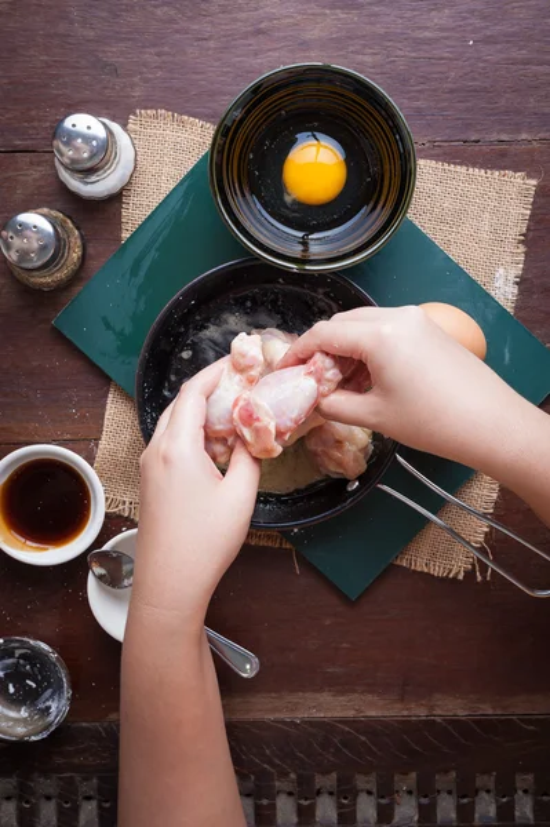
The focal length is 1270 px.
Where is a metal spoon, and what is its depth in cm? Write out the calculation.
Location: (123, 578)
Edges: (90, 552), (257, 671)
Apparent size = √((257 - 90)² + (671 - 552)²) = 205 px
Actual size ≈ 14.0 cm
Depth = focal length × actual size / apparent size = 1270 × 14.0 / 205 = 86.7 cm
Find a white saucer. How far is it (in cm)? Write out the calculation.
Location: (112, 597)
Edges: (106, 631), (124, 531)
Apparent size = √((124 - 106)² + (631 - 531)²) = 102 px
Actual size ≈ 7.1 cm
Depth = focal length × actual size / apparent size = 1270 × 7.1 / 102 = 88.4 cm
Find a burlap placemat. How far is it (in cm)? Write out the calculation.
Location: (439, 210)
Edges: (112, 388), (517, 284)
Apparent size = √((517 - 112)² + (388 - 284)²) = 418 px
Actual size ≈ 28.9 cm
Depth = focal length × actual size / apparent size = 1270 × 28.9 / 418 = 87.8 cm
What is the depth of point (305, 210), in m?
0.865
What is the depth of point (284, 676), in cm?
89.9
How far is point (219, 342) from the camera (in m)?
0.868
